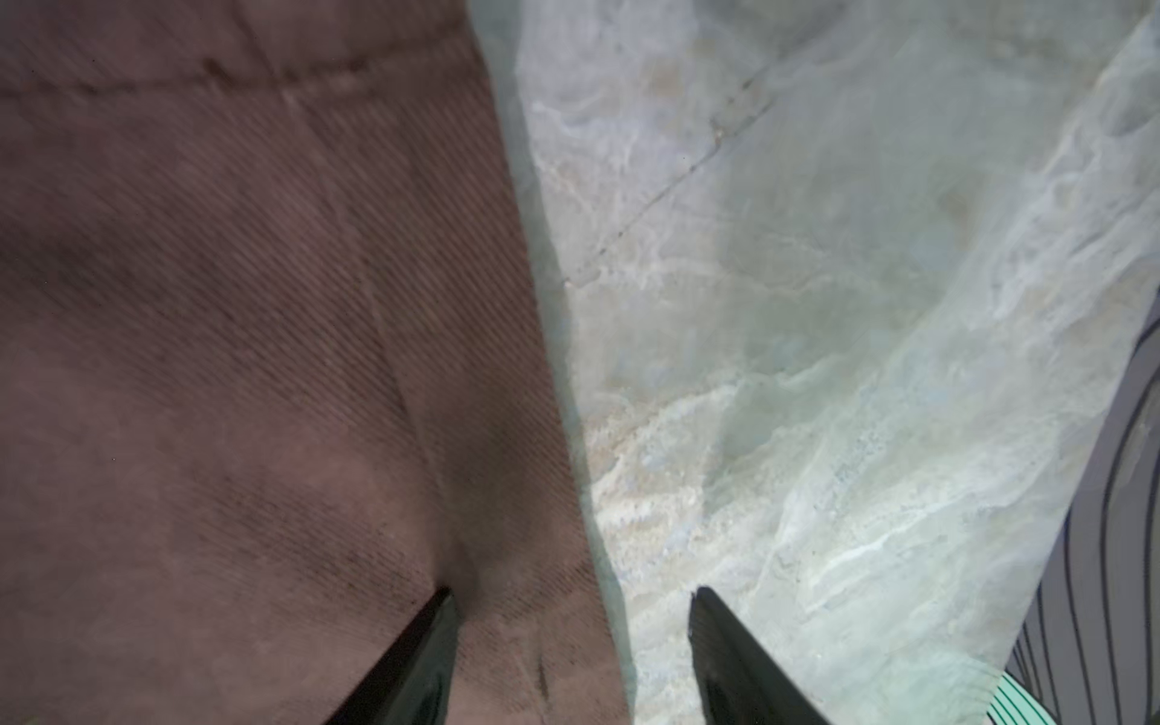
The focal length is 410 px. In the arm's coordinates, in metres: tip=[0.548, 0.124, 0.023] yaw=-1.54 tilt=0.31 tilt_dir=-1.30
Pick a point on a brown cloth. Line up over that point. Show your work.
Brown cloth: pixel (284, 449)
Where the gripper would land: (557, 572)
Gap right in the picture ≈ -0.050 m
Gap up in the picture ≈ 0.044 m
Picture right, in the arm's axes = (cos(yaw), sin(yaw)) = (cos(-1.54), sin(-1.54)) = (0.031, -1.000)
Picture up, in the arm's axes = (-sin(yaw), cos(yaw)) = (1.000, 0.031)
Move = gap right × picture right + gap up × picture up = -0.050 × (0.031, -1.000) + 0.044 × (1.000, 0.031) = (0.042, 0.051) m
Goal = tip + move = (0.548, 0.124) + (0.042, 0.051) = (0.590, 0.175) m
Distance to move = √(0.042² + 0.051²) = 0.066 m
Lined up already (within 0.02 m)? 0.066 ≥ 0.02, so no
